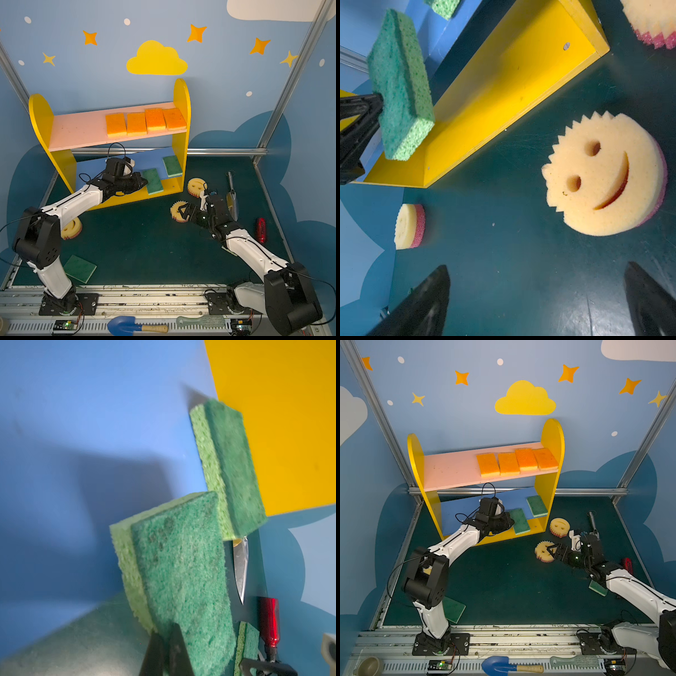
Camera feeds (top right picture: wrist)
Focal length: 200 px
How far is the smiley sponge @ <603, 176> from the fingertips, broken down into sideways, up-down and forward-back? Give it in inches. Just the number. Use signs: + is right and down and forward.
[2.4, -0.1, 3.1]
